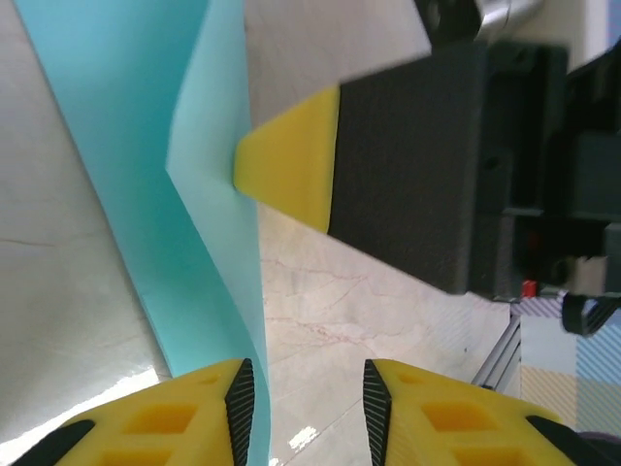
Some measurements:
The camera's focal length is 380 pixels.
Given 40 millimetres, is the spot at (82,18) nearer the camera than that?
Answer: No.
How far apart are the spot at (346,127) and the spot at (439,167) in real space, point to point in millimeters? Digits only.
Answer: 23
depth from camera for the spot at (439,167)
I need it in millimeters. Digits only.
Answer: 86
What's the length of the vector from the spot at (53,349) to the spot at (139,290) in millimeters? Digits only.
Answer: 26
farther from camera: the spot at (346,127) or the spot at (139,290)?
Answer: spot at (139,290)
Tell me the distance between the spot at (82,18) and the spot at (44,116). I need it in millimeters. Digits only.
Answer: 30
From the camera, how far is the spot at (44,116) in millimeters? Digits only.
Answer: 96
